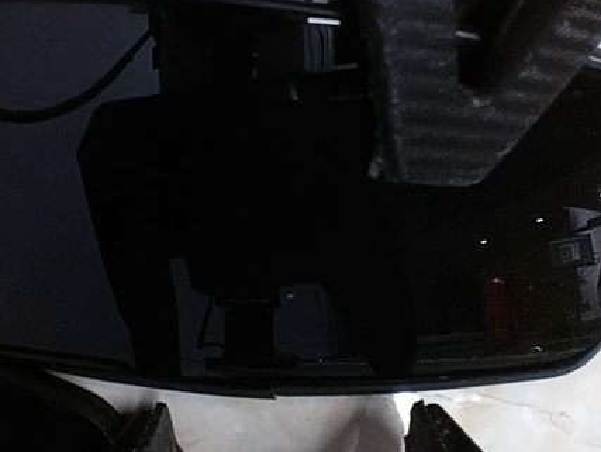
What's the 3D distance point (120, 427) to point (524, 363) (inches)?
Around 3 in.
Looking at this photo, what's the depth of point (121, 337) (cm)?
Around 9 cm.
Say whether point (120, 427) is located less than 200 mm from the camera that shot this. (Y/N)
Y.
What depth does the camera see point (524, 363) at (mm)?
Around 100 mm.
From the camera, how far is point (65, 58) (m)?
Around 0.06 m.
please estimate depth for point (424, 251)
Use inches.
Around 3 in.
